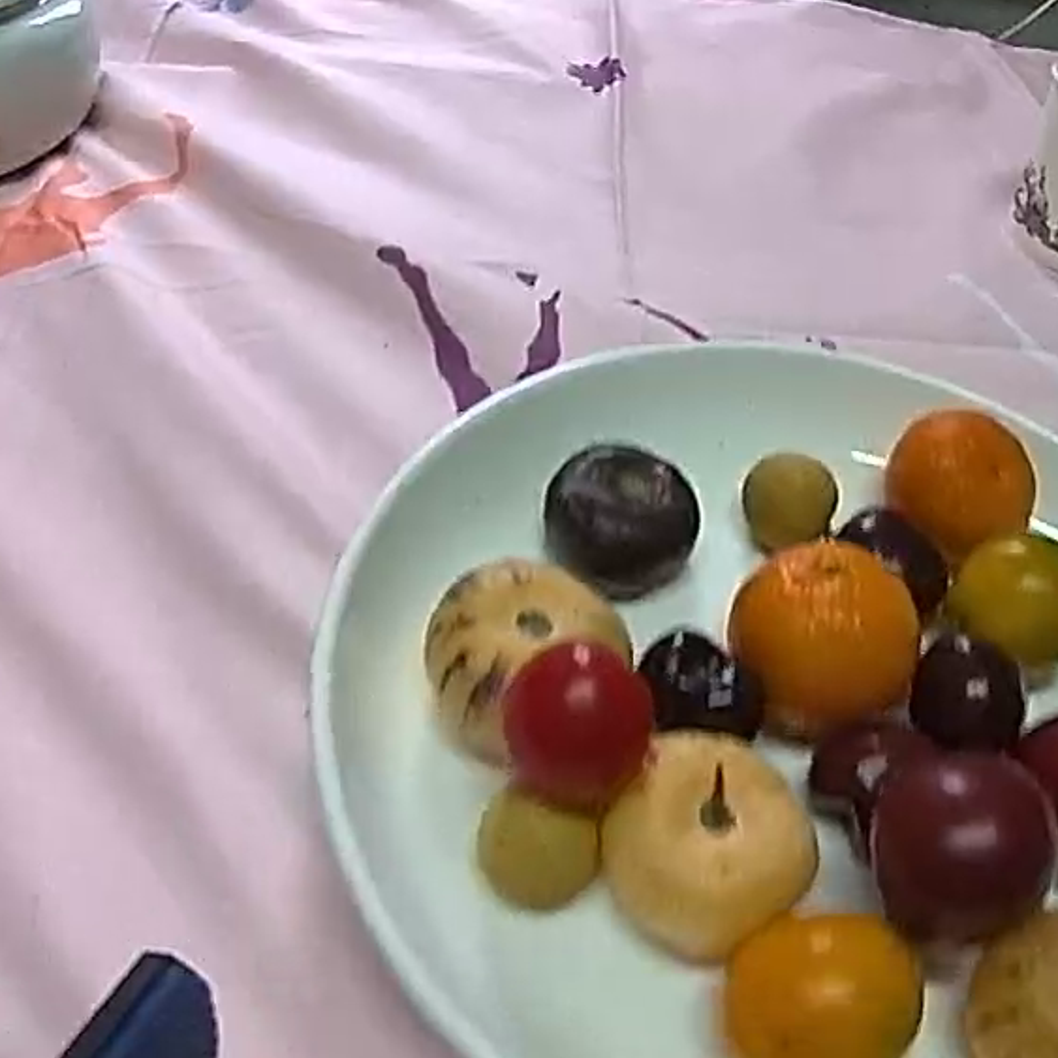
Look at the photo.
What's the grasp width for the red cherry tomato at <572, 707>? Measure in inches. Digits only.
1.2
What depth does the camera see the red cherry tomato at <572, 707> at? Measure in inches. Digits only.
8.7
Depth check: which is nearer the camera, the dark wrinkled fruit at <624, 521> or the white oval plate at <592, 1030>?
white oval plate
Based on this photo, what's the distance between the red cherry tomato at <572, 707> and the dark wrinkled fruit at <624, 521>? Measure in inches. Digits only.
3.3
